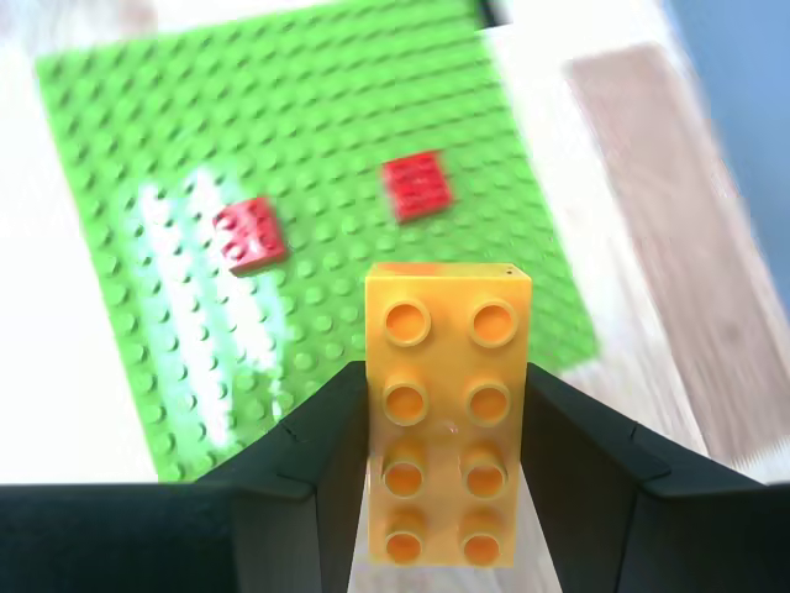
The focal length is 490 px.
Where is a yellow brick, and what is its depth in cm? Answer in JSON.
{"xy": [446, 324], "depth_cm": 9.5}
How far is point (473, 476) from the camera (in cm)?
9.9
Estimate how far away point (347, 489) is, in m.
0.077
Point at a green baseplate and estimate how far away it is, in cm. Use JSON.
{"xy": [286, 108], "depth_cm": 28.4}
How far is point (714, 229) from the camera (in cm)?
32.6
